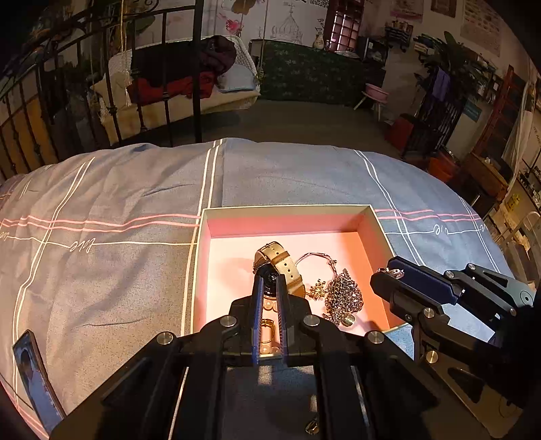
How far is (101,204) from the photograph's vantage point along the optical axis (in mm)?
261

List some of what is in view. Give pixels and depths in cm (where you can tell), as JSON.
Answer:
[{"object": "thin bangle", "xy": [316, 258]}, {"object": "grey-blue bedspread", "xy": [101, 270], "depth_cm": 19.4}, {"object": "phone", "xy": [33, 375]}, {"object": "open pale-green box", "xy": [199, 270], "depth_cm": 18.0}, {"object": "beige strap", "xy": [276, 264], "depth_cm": 17.0}]

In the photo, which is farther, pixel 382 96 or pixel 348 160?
pixel 382 96

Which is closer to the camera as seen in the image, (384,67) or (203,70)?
(203,70)

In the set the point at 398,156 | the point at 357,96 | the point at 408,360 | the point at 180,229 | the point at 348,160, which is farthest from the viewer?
the point at 357,96

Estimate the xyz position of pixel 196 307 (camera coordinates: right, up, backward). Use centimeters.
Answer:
(-6.1, -6.7, -15.7)

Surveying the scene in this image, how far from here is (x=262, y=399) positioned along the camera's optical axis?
13.8 cm

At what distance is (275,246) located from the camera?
0.594 ft

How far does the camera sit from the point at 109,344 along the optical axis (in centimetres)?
14.1

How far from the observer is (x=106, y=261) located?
0.669 ft

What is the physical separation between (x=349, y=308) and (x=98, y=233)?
0.35m

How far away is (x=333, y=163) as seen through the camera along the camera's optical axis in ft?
1.23

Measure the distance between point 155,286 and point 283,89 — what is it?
7.943 feet

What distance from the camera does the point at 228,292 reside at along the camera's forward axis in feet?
0.68

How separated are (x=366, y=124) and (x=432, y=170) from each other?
0.95 metres

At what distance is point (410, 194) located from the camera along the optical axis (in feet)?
1.14

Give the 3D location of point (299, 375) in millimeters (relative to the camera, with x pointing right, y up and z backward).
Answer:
(27, -135, -154)

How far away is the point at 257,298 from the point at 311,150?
37.1 centimetres
